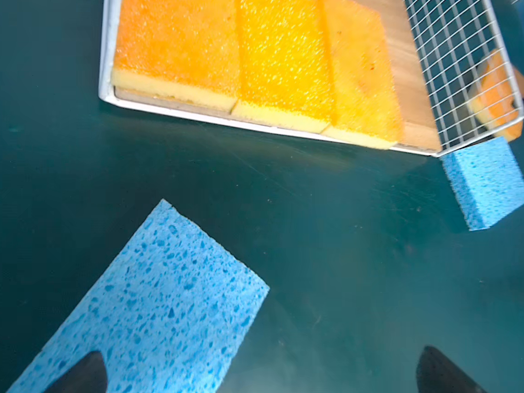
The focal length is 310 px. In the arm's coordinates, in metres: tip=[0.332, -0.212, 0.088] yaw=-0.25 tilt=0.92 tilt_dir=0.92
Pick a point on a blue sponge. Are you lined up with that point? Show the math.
Blue sponge: pixel (150, 300)
Where the gripper would land if it went straight down: (193, 347)
Gap right in the image ≈ -0.021 m
Gap up in the image ≈ 0.019 m
Image right, in the arm's axes = (cos(yaw), sin(yaw)) = (cos(-0.25), sin(-0.25)) = (0.969, -0.247)
Image up, in the arm's axes = (-sin(yaw), cos(yaw)) = (0.247, 0.969)
Move = gap right × image right + gap up × image up = -0.021 × (0.969, -0.247) + 0.019 × (0.247, 0.969) = (-0.016, 0.024) m
Goal = tip + move = (0.332, -0.212) + (-0.016, 0.024) = (0.316, -0.188) m
Distance to move = √((-0.016)² + 0.024²) = 0.029 m
Lined up (within 0.02 m)? 0.029 ≥ 0.02, so no
